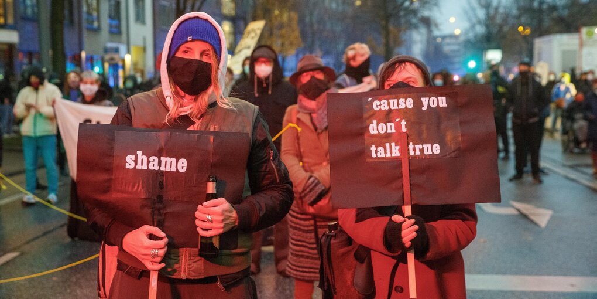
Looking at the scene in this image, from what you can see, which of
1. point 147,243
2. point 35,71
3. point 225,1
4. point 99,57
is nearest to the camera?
point 147,243

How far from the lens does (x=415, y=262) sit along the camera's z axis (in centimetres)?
314

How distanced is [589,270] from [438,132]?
4575mm

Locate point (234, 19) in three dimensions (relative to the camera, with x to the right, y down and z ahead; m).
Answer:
(-5.87, -11.88, 64.19)

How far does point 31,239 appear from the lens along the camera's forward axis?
8.23 meters

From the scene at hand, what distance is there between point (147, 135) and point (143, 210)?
0.93 ft

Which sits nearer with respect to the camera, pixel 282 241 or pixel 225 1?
pixel 282 241

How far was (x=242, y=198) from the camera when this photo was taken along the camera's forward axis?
9.23 feet

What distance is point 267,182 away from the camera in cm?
295

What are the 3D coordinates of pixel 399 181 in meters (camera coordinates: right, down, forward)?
(0.44, 0.14, 3.04)

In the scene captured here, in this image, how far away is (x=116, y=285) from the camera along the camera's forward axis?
2.79 metres

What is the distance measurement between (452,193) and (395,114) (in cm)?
42

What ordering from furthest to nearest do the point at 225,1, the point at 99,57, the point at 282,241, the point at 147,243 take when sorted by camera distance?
the point at 225,1 > the point at 99,57 > the point at 282,241 > the point at 147,243

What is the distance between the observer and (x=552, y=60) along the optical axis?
34781mm

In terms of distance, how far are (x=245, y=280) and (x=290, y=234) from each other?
2586 mm

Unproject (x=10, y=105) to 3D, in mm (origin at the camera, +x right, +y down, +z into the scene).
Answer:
(-9183, -1392, 22359)

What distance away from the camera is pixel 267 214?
2832 millimetres

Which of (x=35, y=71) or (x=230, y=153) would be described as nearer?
(x=230, y=153)

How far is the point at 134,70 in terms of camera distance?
43688 millimetres

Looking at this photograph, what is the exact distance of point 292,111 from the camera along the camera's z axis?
5.57 meters

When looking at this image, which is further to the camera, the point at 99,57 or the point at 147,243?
the point at 99,57

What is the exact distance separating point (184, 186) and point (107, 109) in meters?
5.69

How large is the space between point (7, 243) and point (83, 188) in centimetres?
603
